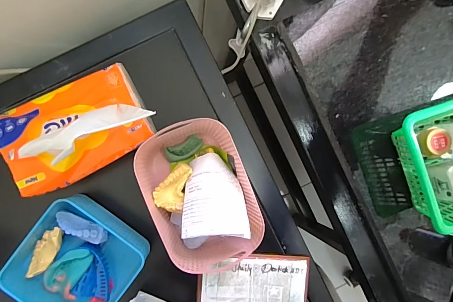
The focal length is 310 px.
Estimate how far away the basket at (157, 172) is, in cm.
39.4
